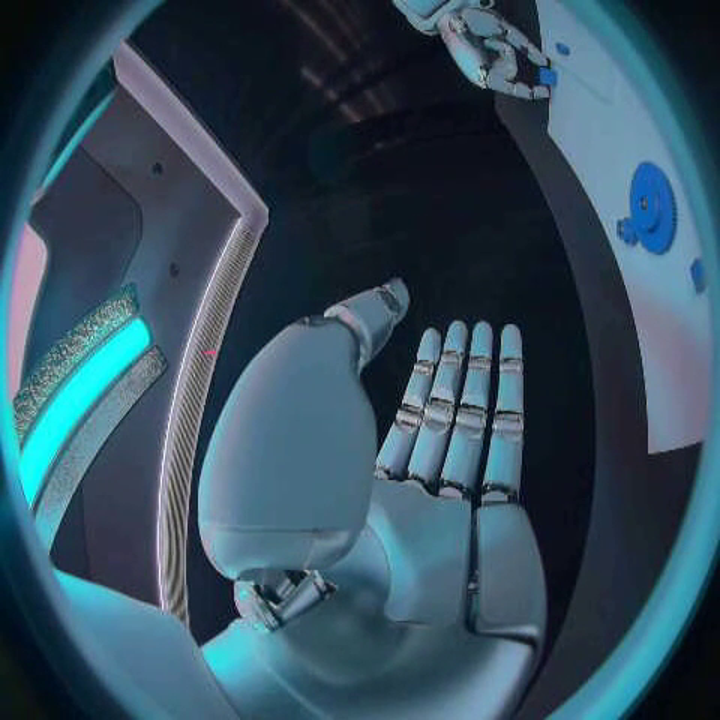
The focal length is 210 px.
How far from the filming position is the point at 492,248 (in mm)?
589

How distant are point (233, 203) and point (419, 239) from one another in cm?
139.6

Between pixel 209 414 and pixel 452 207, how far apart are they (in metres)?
1.685

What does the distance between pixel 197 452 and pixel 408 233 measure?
5.635 ft

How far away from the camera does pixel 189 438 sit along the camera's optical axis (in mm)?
1087

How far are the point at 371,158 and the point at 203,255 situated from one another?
1236 millimetres

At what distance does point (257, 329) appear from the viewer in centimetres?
107.6

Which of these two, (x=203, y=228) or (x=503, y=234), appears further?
(x=203, y=228)

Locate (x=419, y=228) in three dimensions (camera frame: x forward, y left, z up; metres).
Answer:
(0.750, -0.231, 0.429)

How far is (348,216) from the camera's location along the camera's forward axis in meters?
0.967

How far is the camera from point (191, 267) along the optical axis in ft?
3.372

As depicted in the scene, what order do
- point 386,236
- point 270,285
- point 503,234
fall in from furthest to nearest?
point 270,285
point 386,236
point 503,234

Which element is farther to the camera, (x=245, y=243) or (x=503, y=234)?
(x=245, y=243)

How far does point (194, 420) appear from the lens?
1118 mm

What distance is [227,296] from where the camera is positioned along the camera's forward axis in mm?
1276

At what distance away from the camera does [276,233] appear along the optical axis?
129.6cm

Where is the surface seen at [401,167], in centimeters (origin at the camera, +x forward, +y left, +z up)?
(89.1, -20.6, 82.1)

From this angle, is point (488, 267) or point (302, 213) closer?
point (488, 267)

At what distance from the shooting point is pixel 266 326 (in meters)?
1.040

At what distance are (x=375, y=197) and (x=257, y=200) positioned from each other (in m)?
1.068

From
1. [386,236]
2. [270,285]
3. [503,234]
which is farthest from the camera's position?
[270,285]

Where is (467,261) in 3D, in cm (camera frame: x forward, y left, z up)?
(62.5, -36.4, 27.4)

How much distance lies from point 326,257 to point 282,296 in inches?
11.63
